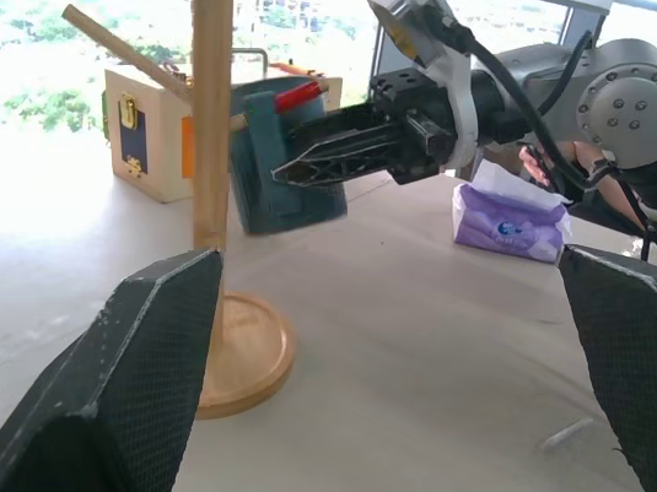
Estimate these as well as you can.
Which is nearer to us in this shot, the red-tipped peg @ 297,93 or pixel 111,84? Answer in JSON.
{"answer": "red-tipped peg @ 297,93"}
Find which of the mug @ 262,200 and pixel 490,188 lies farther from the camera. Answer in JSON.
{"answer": "pixel 490,188"}
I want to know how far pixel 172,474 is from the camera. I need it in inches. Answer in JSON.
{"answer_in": 3.0}
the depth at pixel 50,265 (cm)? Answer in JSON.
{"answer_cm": 39.9}
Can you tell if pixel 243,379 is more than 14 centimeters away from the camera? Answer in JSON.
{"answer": true}
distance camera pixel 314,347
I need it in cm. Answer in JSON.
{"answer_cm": 35.0}
